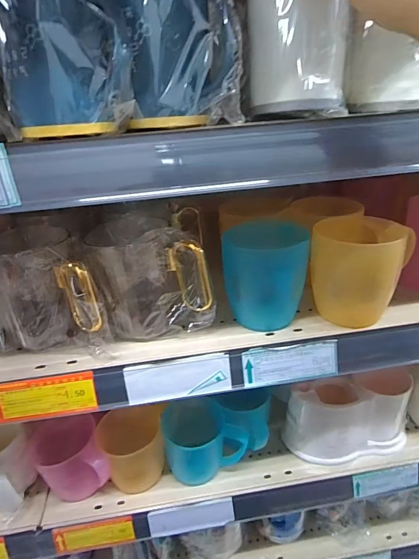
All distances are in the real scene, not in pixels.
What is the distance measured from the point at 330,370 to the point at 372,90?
0.847ft

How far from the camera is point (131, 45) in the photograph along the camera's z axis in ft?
0.84

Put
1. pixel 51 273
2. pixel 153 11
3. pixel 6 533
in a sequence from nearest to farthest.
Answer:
1. pixel 153 11
2. pixel 51 273
3. pixel 6 533

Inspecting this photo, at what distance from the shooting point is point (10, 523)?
46.6 centimetres

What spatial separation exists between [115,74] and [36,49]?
5.4 cm

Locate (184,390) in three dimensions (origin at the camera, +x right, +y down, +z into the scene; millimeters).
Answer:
(-25, 110, 343)

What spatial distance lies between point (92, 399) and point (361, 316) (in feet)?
0.92

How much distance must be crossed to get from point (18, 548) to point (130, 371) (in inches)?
13.71

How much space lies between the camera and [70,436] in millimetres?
514

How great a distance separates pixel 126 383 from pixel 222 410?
0.21 meters

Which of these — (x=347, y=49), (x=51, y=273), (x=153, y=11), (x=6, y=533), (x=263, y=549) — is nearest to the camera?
(x=153, y=11)

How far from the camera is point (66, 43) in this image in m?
0.23

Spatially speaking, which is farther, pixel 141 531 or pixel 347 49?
pixel 141 531

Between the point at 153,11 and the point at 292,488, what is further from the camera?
the point at 292,488

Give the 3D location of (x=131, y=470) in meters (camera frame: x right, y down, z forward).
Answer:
(-0.102, 0.249, 0.453)

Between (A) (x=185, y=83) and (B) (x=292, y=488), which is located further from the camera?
(B) (x=292, y=488)

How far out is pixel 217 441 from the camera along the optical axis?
0.49 metres

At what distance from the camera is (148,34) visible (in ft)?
0.83

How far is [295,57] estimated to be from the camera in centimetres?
25.9

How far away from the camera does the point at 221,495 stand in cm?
47.5

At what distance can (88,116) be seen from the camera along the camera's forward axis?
0.835 feet

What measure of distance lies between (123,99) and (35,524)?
0.53m

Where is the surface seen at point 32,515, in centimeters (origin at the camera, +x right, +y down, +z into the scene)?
(-24.2, 32.3, 47.4)
